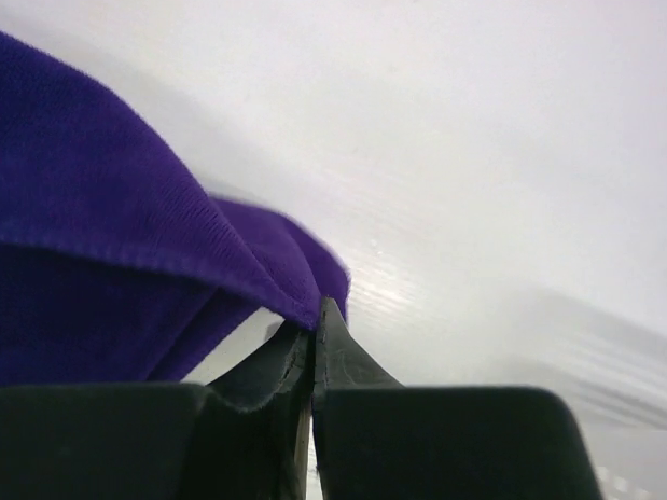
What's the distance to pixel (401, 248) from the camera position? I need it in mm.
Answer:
Roughly 240 millimetres
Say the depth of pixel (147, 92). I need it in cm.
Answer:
Roughly 20.1 centimetres
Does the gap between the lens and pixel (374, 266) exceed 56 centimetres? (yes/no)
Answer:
No
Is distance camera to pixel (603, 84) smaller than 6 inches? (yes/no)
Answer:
No
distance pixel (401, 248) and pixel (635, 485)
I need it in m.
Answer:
Roughly 0.240 metres
